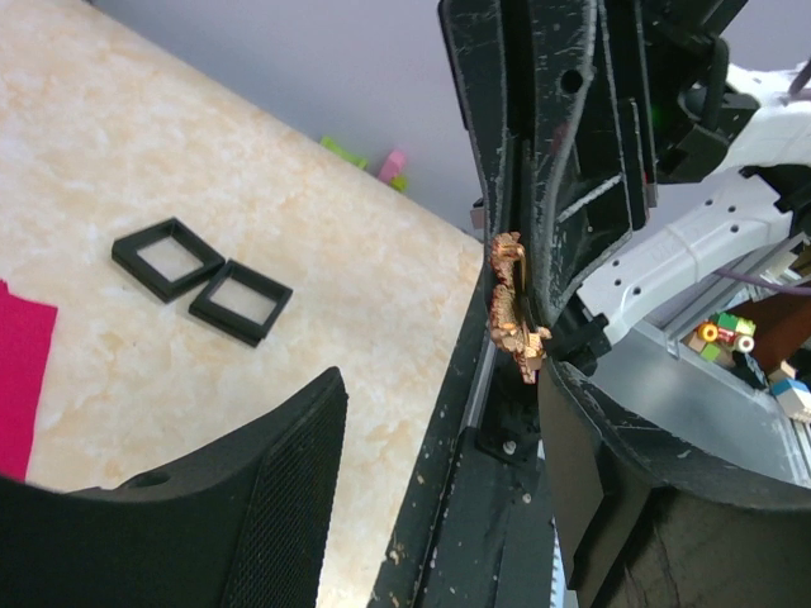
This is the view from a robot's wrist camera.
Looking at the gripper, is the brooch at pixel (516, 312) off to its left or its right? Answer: Right.
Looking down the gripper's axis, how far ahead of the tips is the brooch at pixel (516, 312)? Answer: Approximately 0.022 metres.
